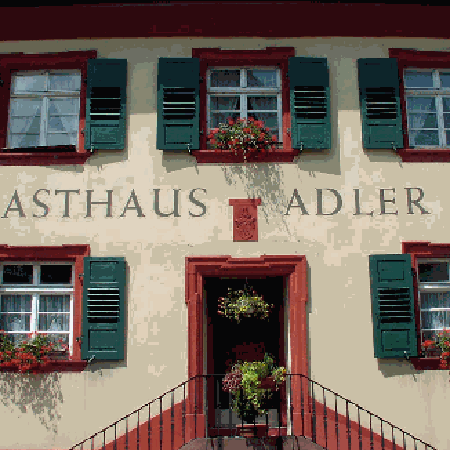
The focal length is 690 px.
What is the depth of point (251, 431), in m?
8.484
